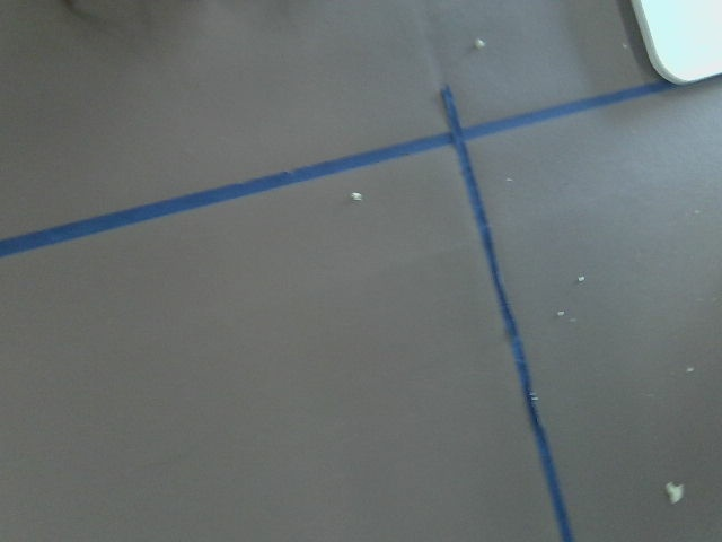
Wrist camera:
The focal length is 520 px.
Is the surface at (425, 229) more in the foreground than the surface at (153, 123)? No.
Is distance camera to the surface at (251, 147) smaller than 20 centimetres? No.
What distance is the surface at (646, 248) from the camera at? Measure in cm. ~45.3 centimetres.
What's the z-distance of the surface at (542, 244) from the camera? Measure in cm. ~41.9 centimetres.
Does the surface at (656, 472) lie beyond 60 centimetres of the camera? No.
